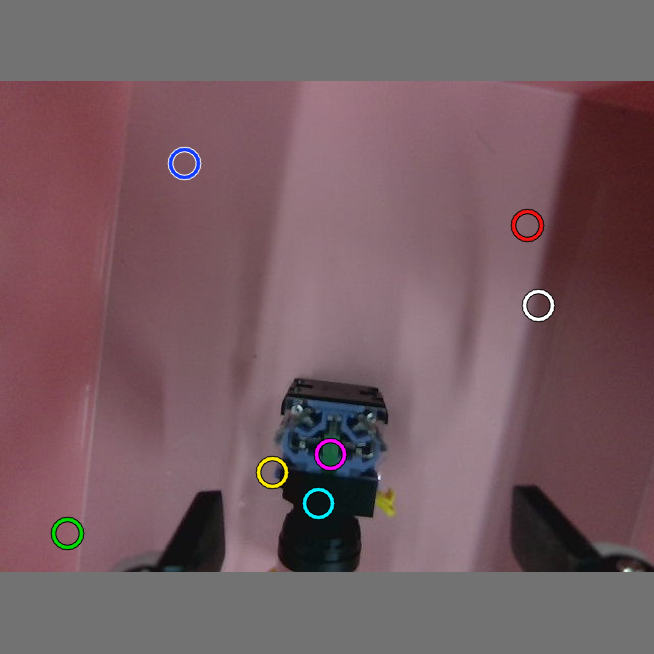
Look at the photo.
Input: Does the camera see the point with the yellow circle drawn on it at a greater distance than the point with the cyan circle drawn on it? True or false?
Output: true
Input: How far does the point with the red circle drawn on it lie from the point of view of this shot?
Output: ~172 millimeters
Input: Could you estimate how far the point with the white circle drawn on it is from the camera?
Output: ~175 millimeters
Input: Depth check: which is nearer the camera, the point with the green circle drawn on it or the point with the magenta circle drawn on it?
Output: the point with the magenta circle drawn on it
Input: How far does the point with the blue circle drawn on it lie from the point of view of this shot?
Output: ~167 millimeters
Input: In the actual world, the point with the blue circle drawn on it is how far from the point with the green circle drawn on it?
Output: ~144 millimeters
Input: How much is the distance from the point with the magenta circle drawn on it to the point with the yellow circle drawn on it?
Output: ~42 millimeters
